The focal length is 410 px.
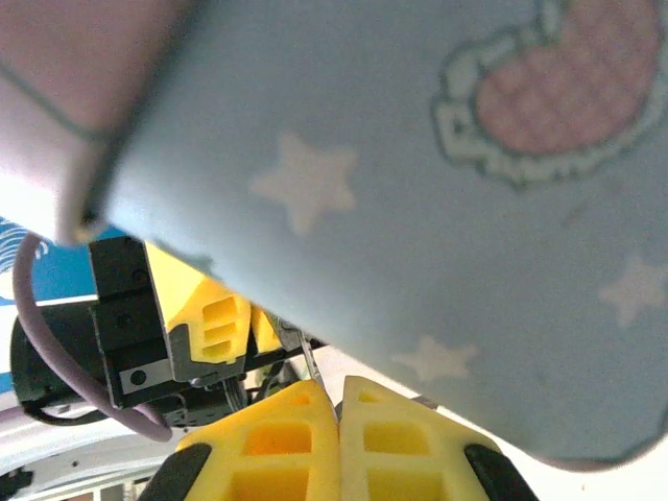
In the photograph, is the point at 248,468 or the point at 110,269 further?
the point at 110,269

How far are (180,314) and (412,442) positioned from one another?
80mm

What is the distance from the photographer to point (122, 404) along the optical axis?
0.17 m

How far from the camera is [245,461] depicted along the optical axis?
6.0 centimetres

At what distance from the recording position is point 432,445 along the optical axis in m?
0.07

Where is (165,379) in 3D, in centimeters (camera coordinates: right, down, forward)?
(-7.0, 5.4, 17.1)

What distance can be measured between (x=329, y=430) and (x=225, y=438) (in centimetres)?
1.7

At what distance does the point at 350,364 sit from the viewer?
0.41m

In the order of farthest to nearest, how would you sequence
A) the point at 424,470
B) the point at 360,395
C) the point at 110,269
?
the point at 110,269 > the point at 360,395 > the point at 424,470

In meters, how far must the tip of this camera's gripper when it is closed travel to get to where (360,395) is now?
0.01

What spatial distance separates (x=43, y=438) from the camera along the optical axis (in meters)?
0.32

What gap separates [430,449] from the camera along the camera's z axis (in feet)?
0.22

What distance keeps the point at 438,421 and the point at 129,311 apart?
13.9 cm

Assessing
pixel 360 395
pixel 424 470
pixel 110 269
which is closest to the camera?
pixel 424 470

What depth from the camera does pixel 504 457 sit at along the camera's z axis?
0.06 m

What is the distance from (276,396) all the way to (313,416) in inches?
0.46

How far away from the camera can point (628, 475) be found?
5.66 inches

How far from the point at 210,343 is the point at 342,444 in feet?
0.28

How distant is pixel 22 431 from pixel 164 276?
0.913 feet

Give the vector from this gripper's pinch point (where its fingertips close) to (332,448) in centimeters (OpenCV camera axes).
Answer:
(-0.1, -0.2, -3.0)

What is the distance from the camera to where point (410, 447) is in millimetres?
73

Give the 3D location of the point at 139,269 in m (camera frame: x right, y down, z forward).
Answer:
(-0.081, 0.008, 0.171)

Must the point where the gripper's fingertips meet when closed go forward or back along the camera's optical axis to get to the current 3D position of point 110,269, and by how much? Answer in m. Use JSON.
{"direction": "forward", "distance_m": 0.072}

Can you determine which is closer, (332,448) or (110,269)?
(332,448)

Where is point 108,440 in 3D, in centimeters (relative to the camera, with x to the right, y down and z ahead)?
(-22.8, 19.4, 41.4)

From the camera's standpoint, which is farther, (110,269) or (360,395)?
(110,269)
